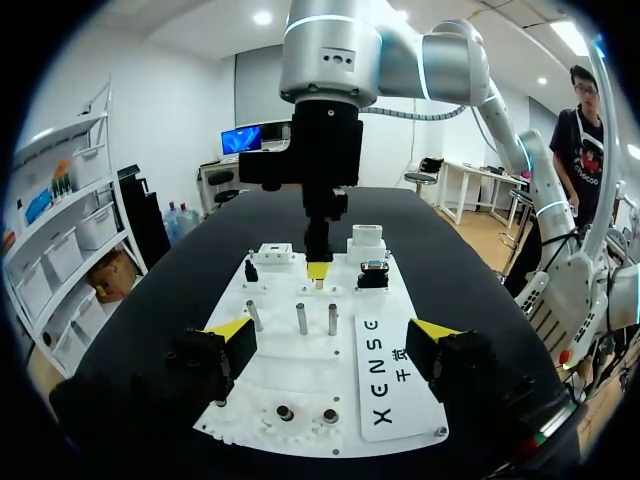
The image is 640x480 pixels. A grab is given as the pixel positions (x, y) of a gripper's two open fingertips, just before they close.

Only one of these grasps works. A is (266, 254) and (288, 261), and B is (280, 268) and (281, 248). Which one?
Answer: B

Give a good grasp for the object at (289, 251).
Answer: [[253, 256], [303, 258]]

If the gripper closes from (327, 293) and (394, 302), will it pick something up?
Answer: No

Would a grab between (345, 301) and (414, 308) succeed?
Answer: No

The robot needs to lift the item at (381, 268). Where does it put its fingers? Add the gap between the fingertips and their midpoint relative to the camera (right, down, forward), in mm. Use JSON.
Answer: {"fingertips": [[346, 275], [401, 290]], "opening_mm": 78, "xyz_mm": [56, 50, 267]}

